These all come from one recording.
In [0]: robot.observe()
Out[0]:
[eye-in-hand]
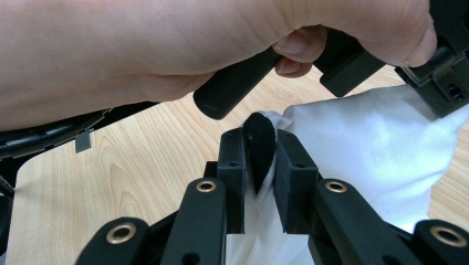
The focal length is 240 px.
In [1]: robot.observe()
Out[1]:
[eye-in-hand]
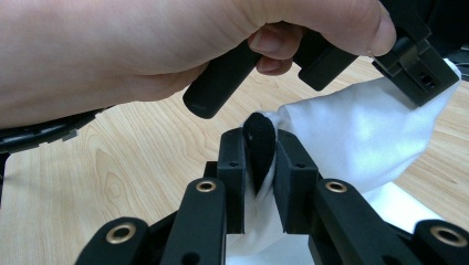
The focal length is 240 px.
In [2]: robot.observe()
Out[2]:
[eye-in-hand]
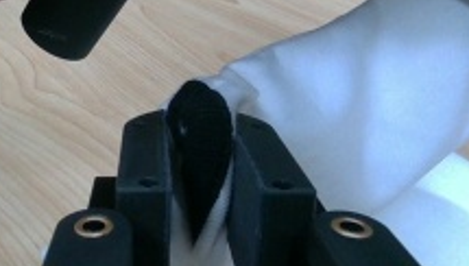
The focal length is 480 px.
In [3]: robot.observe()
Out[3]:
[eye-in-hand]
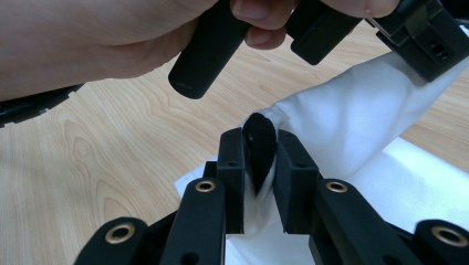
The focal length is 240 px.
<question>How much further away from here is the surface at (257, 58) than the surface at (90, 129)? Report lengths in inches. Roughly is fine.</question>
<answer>2 inches.</answer>
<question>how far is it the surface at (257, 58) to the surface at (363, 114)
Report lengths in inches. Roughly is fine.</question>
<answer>10 inches.</answer>
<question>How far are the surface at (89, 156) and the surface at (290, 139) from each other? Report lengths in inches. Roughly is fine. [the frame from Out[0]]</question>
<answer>13 inches.</answer>
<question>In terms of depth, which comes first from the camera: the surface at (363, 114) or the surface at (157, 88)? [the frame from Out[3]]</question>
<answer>The surface at (363, 114).</answer>
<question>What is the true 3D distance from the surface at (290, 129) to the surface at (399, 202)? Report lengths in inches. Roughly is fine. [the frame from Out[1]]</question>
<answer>7 inches.</answer>
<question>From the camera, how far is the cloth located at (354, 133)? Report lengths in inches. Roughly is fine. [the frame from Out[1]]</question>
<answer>6 inches.</answer>
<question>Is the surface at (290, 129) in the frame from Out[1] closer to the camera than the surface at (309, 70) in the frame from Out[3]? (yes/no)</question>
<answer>Yes.</answer>
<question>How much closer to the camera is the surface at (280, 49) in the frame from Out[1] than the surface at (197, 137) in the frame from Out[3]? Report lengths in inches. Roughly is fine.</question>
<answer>7 inches.</answer>
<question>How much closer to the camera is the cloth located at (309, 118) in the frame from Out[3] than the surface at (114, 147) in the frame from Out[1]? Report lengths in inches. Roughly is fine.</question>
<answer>8 inches.</answer>
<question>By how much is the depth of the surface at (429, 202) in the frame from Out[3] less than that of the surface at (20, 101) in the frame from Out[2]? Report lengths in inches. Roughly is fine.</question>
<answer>5 inches.</answer>
